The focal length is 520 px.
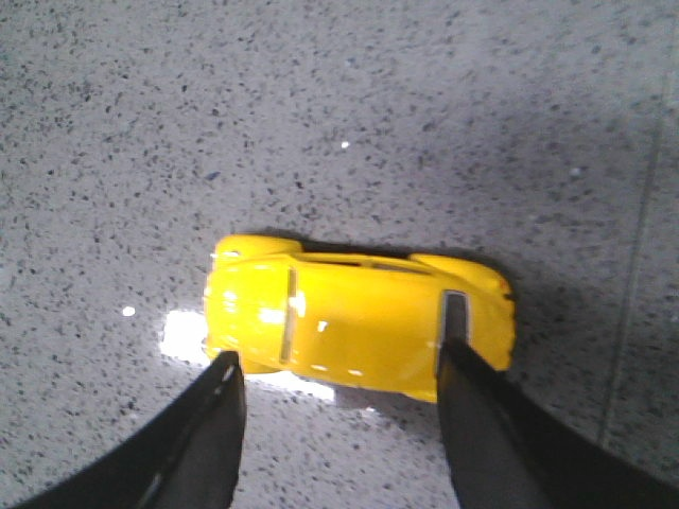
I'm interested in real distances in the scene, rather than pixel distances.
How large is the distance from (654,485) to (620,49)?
16.5cm

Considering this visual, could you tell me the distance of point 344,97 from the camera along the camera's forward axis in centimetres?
19.7

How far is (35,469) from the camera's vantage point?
206 mm

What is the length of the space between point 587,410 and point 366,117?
0.416 feet

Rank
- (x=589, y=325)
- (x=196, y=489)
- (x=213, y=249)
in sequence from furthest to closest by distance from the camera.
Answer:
(x=213, y=249), (x=589, y=325), (x=196, y=489)

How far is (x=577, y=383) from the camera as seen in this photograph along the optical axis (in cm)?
17.6

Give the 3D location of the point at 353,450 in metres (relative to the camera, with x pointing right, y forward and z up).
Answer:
(0.006, 0.187, -0.074)

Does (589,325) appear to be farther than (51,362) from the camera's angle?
No

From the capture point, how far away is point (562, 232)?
0.181 m

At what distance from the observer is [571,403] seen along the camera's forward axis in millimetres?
176

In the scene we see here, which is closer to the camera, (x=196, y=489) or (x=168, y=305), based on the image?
(x=196, y=489)

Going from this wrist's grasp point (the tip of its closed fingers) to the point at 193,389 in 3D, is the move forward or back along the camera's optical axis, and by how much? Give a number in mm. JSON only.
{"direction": "back", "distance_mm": 23}

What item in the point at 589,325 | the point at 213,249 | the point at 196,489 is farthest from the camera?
the point at 213,249

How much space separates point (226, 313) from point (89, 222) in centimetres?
7.9

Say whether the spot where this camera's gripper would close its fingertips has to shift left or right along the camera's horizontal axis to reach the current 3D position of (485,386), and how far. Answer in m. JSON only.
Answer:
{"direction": "right", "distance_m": 0.023}

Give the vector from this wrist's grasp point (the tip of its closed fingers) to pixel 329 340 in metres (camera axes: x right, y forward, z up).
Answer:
(-0.005, 0.041, 0.002)

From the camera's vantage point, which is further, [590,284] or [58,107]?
[58,107]

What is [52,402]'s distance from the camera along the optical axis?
206 mm

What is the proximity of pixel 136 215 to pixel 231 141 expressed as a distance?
4.8 centimetres

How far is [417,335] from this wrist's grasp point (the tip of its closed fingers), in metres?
0.043

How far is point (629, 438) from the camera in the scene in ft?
0.565

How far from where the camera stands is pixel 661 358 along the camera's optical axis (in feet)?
0.566

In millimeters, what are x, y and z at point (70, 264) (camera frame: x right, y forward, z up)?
(-106, 209, -9)

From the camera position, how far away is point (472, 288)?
16.2 centimetres

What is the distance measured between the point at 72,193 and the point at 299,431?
13.0 centimetres

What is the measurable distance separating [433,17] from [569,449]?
6.49 inches

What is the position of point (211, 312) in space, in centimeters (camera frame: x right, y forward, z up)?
(-4.2, 17.5, -2.4)
